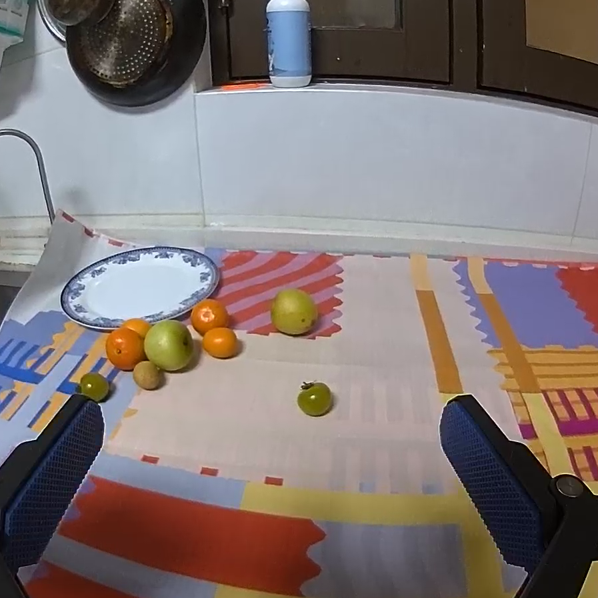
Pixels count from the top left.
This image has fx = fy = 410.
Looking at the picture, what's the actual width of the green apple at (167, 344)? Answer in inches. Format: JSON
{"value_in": 1.9}
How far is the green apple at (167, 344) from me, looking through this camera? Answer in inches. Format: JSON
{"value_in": 14.7}
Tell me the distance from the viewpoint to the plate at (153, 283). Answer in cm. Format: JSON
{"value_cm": 54.9}
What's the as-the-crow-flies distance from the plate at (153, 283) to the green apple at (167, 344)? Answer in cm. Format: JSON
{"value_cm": 19.4}
